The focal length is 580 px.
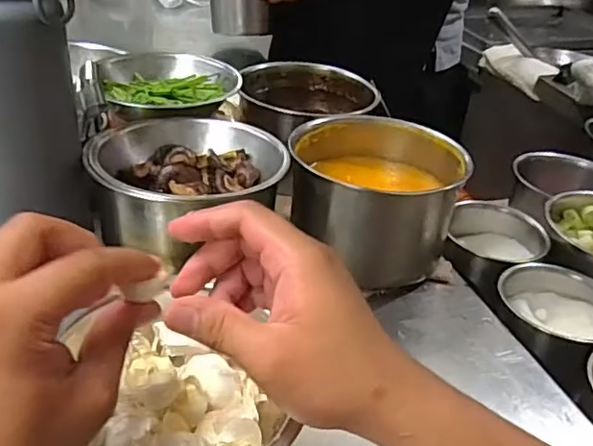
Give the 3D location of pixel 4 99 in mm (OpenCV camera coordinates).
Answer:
(-225, -95, 445)

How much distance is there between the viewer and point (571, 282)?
586 millimetres

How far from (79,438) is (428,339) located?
31.7 centimetres

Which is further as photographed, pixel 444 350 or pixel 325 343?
pixel 444 350

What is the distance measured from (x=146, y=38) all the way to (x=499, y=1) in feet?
4.520

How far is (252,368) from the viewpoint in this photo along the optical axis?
0.947 ft

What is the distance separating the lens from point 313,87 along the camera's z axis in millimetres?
768

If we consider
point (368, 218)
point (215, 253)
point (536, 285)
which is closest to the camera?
point (215, 253)

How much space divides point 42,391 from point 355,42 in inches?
40.06

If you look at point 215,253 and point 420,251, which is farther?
point 420,251

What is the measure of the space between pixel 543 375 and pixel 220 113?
426mm

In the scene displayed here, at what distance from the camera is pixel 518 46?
4.832ft

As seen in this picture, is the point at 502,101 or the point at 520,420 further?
the point at 502,101

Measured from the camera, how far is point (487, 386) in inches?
18.32

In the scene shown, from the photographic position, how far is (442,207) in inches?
21.46

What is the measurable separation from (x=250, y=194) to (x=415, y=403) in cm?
25.2

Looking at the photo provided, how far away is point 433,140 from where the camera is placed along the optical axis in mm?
600

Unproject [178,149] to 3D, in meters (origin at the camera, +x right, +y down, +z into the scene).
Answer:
(-0.110, -0.069, 0.544)

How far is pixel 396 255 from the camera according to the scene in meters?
0.559

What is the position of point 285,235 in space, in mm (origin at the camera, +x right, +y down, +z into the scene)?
(-6, 7, 315)

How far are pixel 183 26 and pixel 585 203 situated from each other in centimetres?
106.8

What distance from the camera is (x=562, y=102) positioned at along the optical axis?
4.366ft

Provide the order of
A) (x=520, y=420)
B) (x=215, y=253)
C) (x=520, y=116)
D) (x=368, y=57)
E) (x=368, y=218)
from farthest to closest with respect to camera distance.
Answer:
(x=520, y=116) → (x=368, y=57) → (x=368, y=218) → (x=520, y=420) → (x=215, y=253)
